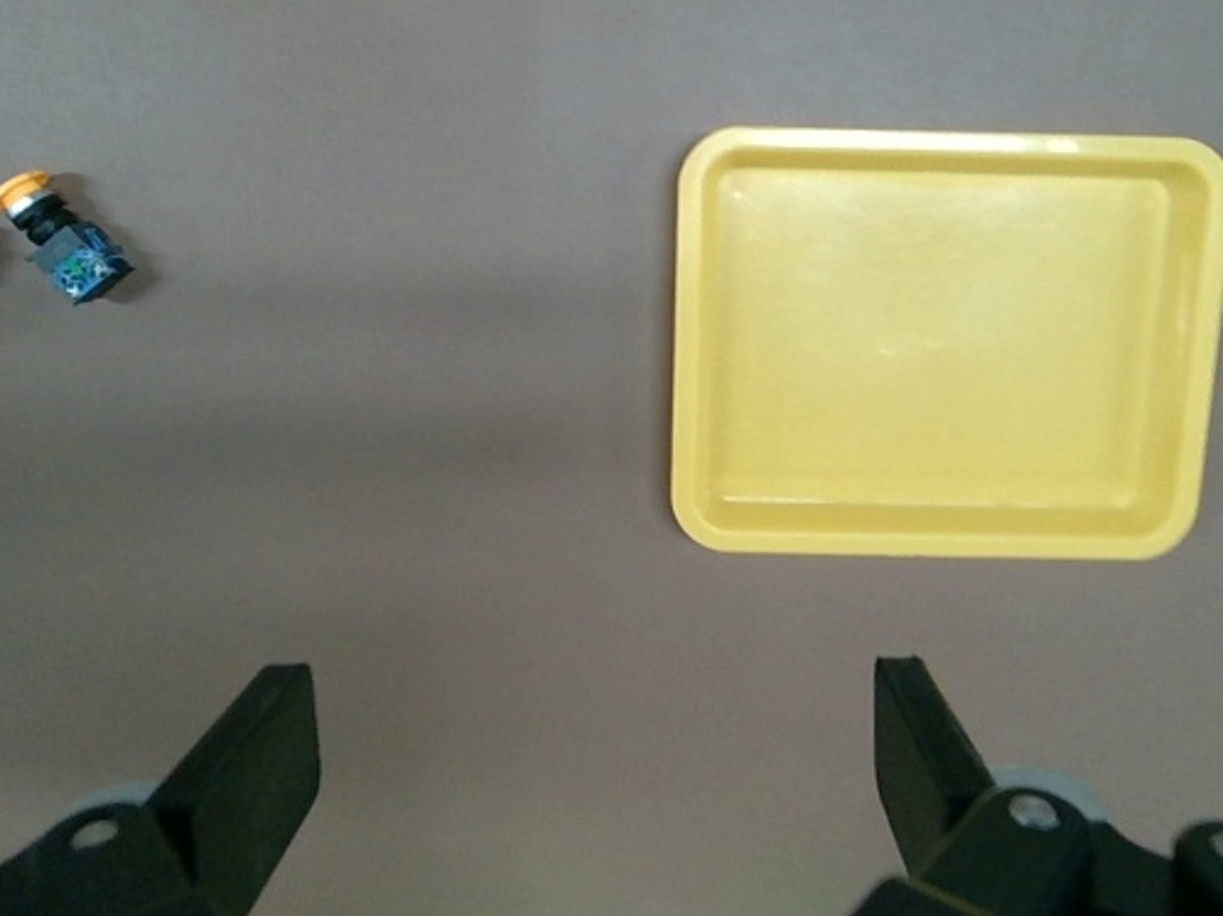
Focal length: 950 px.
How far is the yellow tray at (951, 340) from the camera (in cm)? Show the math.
Physical span ≈ 33.6 cm
Edge pixels: (674, 337), (1217, 351)
Span in the image = √((1217 − 674)² + (351 − 337)²) = 543 px
Depth = focal length × physical span ÷ span in the image = 950 × 33.6 ÷ 543 = 58.8 cm
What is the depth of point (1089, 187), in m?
0.590
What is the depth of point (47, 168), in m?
0.592
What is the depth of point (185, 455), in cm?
62.3
